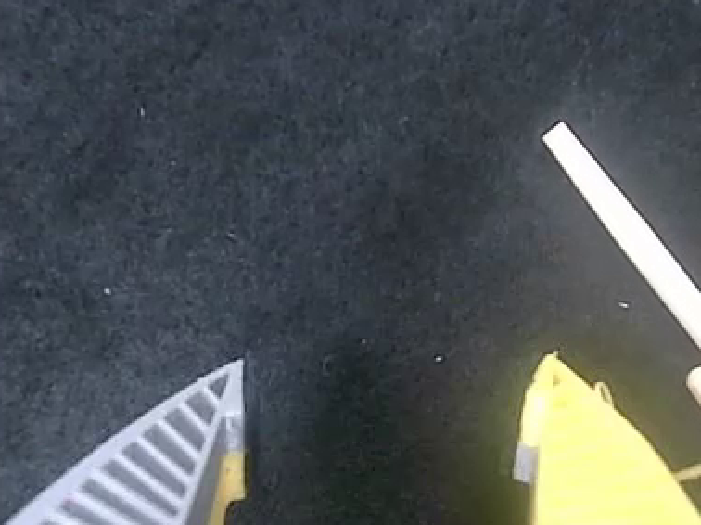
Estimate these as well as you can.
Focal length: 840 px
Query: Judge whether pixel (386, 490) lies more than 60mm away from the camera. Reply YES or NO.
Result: YES
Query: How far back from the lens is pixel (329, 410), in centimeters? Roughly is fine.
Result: The depth is 15cm.
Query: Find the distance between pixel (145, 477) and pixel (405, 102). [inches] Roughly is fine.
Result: My estimate is 3in.
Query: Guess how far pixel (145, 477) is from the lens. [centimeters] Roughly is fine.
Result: It's roughly 10cm from the lens.
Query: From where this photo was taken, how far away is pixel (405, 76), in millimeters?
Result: I'd say 149mm.
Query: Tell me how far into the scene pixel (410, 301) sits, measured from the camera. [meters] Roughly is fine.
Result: Depth: 0.15m.
